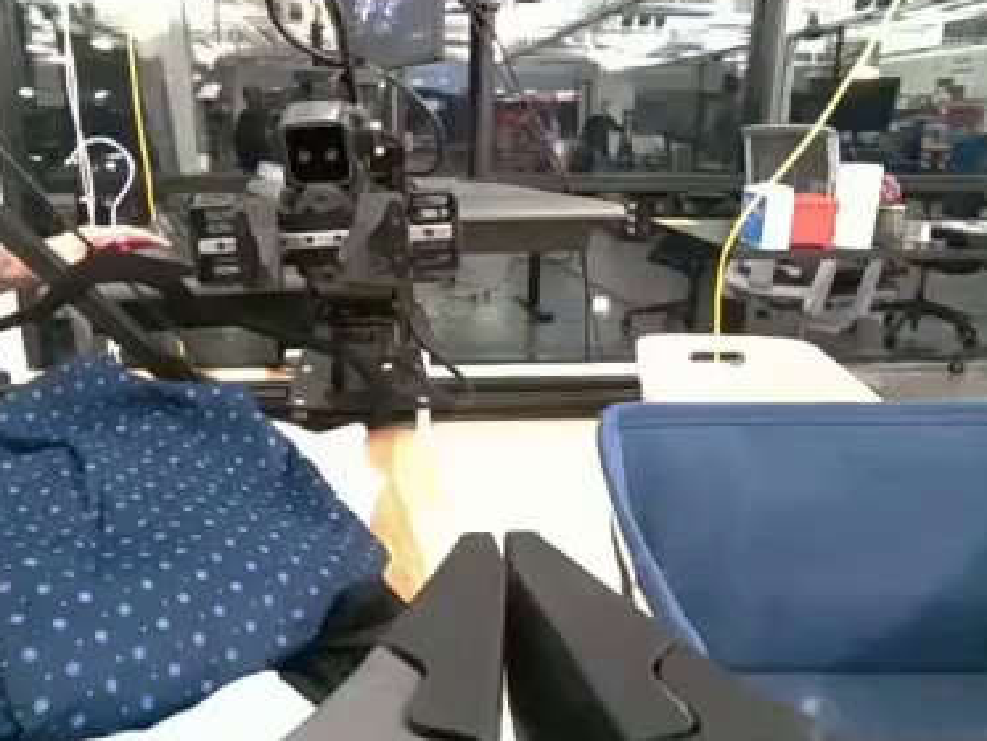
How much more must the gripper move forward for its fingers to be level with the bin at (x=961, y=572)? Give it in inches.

10.2

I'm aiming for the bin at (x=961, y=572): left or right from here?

right

